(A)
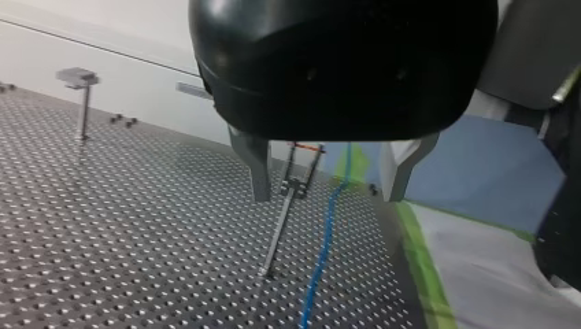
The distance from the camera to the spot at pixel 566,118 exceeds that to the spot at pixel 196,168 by 47.8 centimeters.
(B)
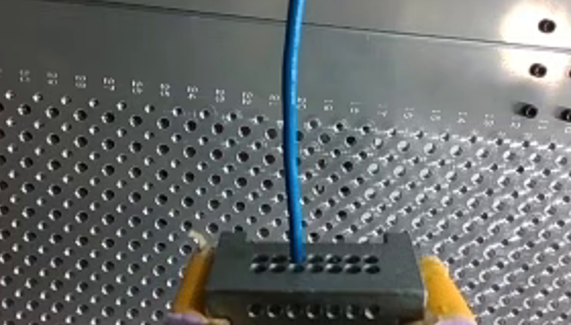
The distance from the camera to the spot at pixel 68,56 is 44.6 centimeters.
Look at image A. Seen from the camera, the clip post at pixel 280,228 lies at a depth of 46.6 centimeters.
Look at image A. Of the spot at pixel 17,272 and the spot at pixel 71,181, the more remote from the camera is the spot at pixel 71,181.
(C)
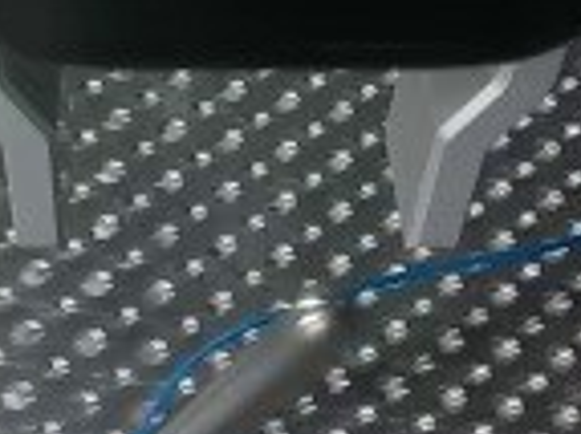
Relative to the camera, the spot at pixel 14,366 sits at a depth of 36.9 centimeters.
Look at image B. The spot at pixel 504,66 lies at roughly 43.9 centimeters from the camera.
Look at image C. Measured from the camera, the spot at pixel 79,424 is 36.9 centimeters away.
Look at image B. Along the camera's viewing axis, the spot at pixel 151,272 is 49.2 centimeters out.
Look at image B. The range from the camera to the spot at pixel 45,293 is 50.2 centimeters.
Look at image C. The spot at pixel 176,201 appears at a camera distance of 41.0 centimeters.
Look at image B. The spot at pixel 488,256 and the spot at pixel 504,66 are 15.0 centimeters apart.
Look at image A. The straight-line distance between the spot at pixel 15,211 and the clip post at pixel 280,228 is 29.5 centimeters.
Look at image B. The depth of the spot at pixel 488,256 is 48.2 centimeters.
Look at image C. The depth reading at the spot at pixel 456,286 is 43.2 centimeters.
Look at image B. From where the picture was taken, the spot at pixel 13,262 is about 49.2 centimeters away.
